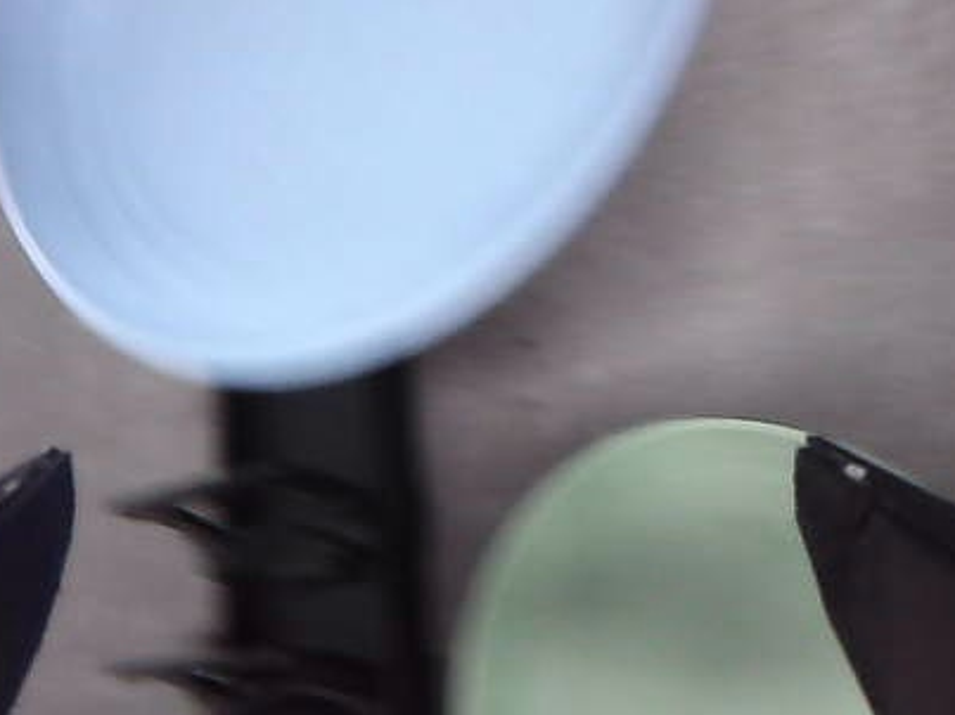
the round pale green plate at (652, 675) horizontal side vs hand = right
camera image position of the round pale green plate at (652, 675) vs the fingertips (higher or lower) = lower
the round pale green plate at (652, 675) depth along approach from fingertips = 17.3 cm
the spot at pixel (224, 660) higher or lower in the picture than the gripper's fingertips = lower
